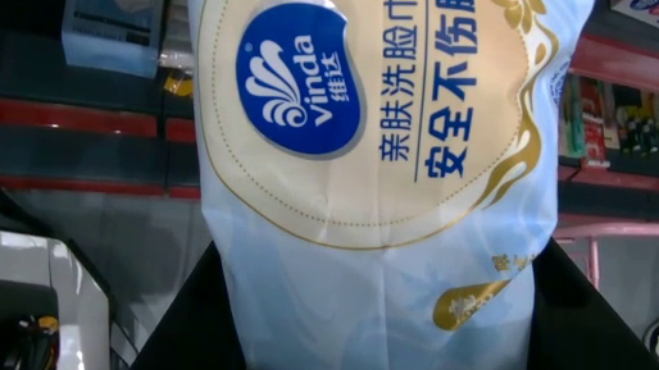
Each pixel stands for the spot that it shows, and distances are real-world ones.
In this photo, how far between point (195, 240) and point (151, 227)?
4.52 inches

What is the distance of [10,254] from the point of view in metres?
0.808

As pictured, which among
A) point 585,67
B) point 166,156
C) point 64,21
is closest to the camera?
point 585,67

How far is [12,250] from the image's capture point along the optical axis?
0.810 meters

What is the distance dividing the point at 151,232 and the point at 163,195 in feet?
0.382

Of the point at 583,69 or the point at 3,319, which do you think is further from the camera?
the point at 3,319

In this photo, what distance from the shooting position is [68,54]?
1.985 ft

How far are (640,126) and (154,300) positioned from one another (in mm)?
1307

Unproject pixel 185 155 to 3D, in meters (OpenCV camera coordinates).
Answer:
(-0.357, -0.070, 1.044)

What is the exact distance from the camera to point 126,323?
42.34 inches

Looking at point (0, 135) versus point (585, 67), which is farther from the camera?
point (0, 135)

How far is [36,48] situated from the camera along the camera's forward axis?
23.94 inches

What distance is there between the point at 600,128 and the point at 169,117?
0.923 metres

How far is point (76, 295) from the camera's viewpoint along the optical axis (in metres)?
0.822

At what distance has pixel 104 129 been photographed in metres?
0.662

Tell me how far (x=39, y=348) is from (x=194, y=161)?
49.5 cm

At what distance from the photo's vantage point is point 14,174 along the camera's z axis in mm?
939

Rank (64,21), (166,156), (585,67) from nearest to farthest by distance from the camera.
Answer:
(585,67) < (64,21) < (166,156)

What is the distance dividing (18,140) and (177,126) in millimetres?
521

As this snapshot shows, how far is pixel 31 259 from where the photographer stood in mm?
814

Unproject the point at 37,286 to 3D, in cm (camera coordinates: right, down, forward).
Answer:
(-56.2, 19.6, 81.1)

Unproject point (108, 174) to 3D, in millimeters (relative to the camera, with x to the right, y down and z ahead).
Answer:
(-521, -23, 996)
